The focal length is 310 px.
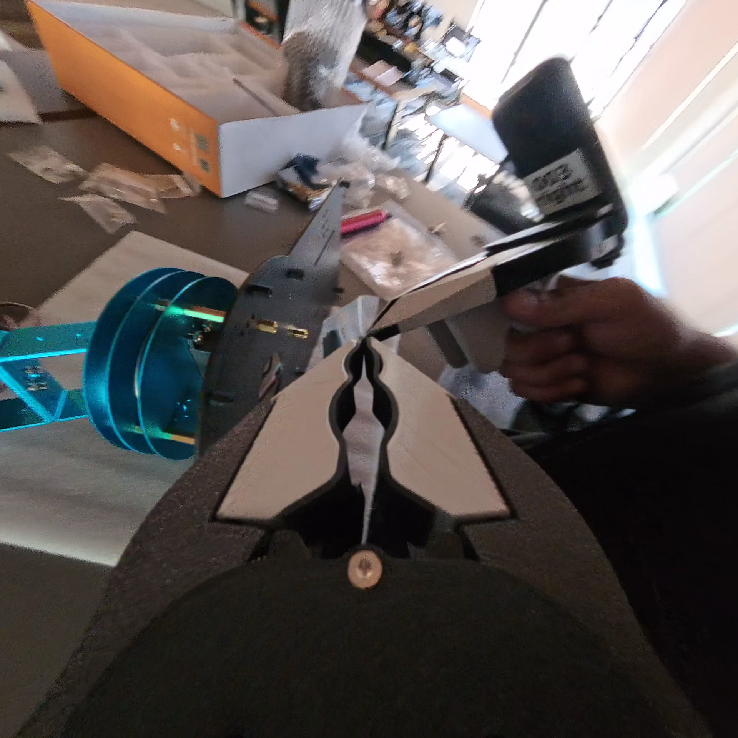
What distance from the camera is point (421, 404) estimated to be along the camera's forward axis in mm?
94

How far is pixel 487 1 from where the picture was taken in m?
4.379

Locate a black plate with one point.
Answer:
[279, 319]

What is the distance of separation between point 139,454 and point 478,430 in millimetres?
247

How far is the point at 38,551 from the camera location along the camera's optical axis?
0.613 feet

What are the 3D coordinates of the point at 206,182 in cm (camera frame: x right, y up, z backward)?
(-21.2, 24.2, -40.3)

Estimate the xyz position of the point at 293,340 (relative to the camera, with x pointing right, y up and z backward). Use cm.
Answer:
(-5.8, 2.2, -23.8)

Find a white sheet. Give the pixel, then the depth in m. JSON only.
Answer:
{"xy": [80, 479], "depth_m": 0.208}

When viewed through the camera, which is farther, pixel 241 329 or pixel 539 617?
pixel 241 329

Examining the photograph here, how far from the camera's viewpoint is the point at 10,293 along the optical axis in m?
0.260

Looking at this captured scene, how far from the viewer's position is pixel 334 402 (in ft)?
0.307

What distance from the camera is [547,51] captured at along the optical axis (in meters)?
4.397

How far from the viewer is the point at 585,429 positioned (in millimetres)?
222

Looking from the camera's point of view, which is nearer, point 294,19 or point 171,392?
point 171,392

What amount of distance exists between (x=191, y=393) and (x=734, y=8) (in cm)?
682.9

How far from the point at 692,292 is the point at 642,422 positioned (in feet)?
9.727

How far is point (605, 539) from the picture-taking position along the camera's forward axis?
168 mm

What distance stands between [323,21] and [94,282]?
55.4 centimetres

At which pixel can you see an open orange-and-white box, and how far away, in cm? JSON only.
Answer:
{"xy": [132, 92], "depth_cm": 37.0}

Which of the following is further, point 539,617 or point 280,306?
point 280,306
